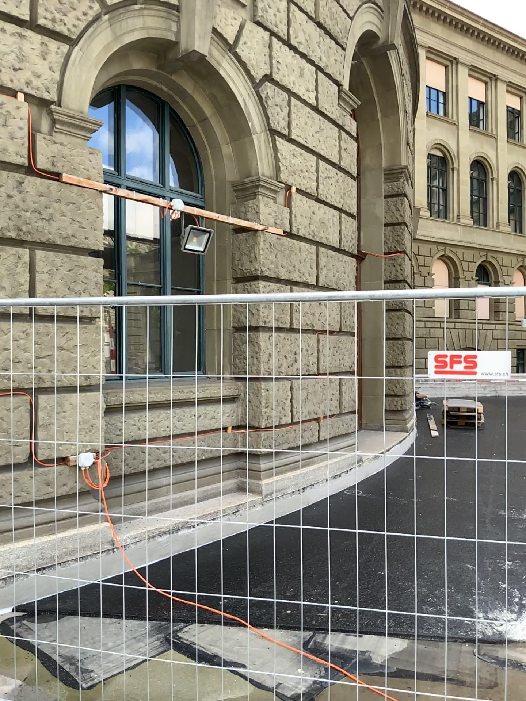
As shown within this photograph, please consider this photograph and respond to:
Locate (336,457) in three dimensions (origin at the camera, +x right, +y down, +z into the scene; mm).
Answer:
(282, 421, 2254)

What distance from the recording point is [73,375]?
4.17m

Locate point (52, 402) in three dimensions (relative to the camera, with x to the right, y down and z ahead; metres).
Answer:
(-1.48, 0.38, 4.06)

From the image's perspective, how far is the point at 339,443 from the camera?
231cm

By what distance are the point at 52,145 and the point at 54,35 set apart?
809mm

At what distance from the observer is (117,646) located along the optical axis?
336 centimetres

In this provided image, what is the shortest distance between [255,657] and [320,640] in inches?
14.8

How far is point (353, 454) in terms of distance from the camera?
2.25 m

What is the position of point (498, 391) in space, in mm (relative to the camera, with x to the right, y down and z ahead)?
(829, 153, 2062)

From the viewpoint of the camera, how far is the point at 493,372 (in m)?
2.09

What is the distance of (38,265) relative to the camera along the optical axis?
13.3ft

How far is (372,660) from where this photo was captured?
3.20 metres

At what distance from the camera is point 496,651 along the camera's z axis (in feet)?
10.1

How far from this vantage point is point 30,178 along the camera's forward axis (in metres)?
3.99

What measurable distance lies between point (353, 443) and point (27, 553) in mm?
2745
